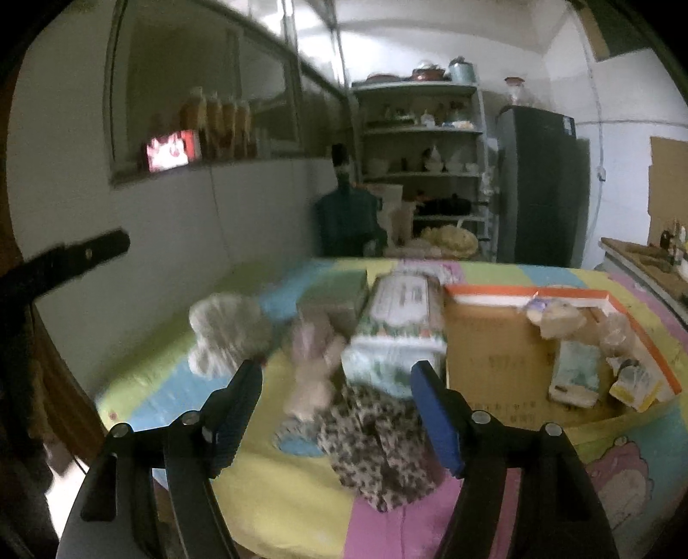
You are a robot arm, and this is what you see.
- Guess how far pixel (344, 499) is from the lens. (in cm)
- I'd say 14.4 cm.
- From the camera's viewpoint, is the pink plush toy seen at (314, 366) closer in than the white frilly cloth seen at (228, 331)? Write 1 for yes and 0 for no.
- 1
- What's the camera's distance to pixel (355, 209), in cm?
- That's 104.2 cm.
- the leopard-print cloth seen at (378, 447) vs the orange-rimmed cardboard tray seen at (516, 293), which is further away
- The orange-rimmed cardboard tray, it's more distant.
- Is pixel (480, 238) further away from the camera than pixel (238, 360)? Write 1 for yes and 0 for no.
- 1
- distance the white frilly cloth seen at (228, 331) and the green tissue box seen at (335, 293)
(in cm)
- About 12.7 cm.
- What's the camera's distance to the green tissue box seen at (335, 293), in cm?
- It's 28.0 cm away.
